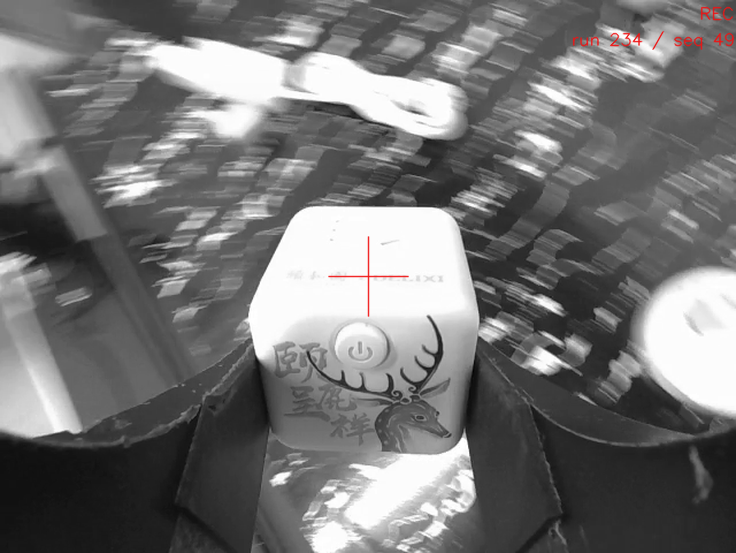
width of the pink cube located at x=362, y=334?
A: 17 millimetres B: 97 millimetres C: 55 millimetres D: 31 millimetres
C
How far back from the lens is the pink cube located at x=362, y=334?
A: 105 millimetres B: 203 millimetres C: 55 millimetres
A
